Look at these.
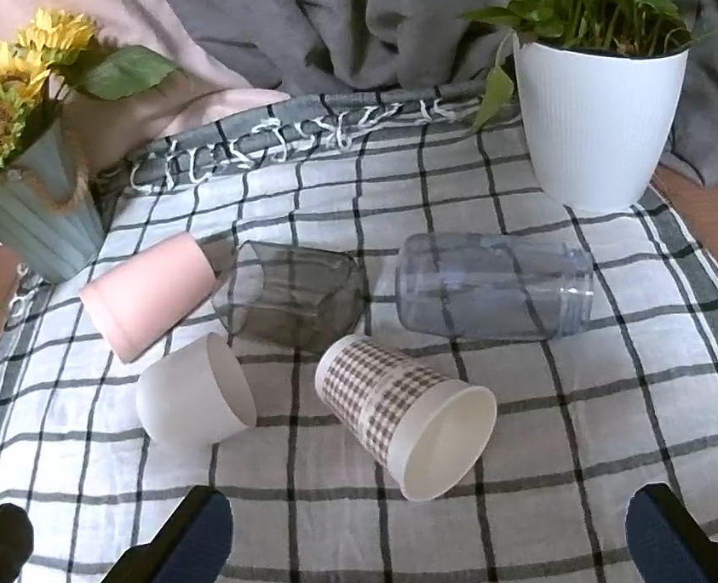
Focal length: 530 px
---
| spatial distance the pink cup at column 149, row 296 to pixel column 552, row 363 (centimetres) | 30.5 |
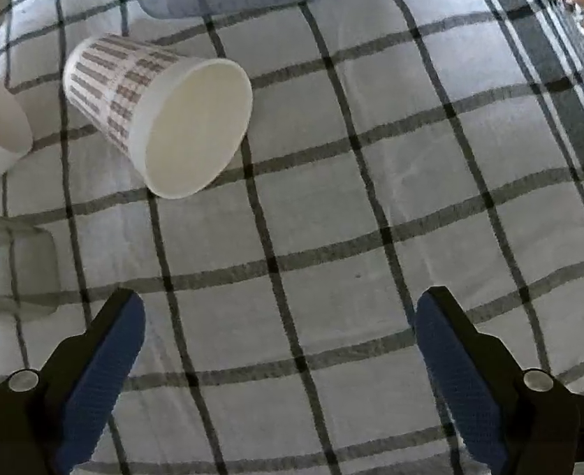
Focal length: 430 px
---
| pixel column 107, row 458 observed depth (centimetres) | 21.4 |
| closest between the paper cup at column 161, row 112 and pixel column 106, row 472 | paper cup at column 161, row 112 |
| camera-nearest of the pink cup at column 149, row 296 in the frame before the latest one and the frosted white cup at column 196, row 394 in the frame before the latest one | frosted white cup |
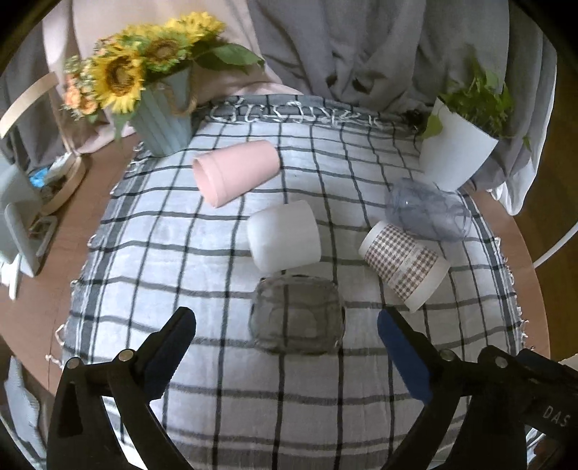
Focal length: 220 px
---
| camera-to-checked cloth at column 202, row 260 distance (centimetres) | 25.0 |
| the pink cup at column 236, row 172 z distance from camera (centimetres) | 25.9 |
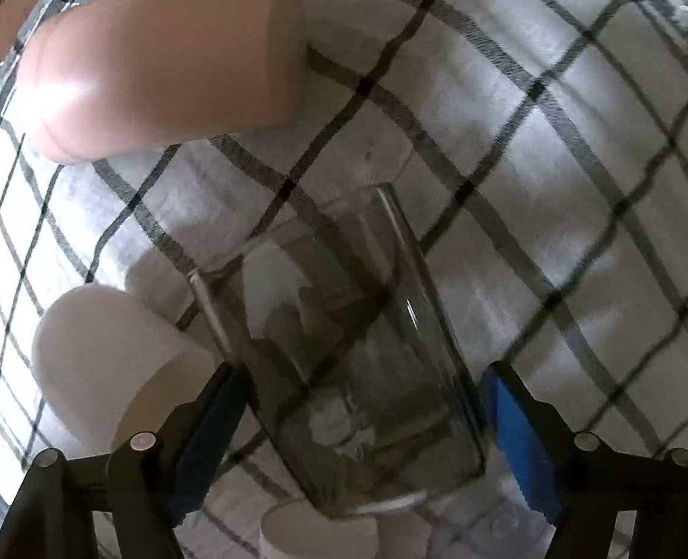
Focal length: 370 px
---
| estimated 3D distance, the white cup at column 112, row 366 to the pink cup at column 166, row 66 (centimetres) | 9.7 |
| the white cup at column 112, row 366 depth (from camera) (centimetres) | 10.3 |
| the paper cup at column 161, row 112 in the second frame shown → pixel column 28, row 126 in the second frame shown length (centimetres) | 16.0 |
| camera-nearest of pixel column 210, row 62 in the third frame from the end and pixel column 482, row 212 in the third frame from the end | pixel column 210, row 62 in the third frame from the end |
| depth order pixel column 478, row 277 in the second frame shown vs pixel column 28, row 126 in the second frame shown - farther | pixel column 28, row 126 in the second frame shown |
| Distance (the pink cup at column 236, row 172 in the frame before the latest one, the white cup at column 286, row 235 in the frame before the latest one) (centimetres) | 11.5 |
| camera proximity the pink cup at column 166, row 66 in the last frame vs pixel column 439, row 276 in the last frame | pink cup at column 166, row 66 in the last frame |
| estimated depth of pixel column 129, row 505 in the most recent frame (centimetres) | 5.3 |
